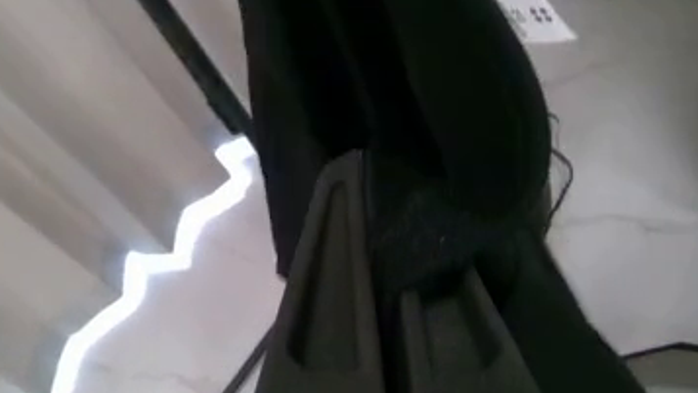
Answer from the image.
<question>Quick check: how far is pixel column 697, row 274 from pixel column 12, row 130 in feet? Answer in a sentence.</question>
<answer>Measured point to point, pixel column 697, row 274 and pixel column 12, row 130 are 4.1 ft apart.</answer>
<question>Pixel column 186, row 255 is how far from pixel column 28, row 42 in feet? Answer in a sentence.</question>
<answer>From pixel column 28, row 42 to pixel column 186, row 255 it is 1.8 ft.</answer>
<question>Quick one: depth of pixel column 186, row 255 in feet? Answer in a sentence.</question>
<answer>The camera is separated from pixel column 186, row 255 by 4.8 ft.</answer>
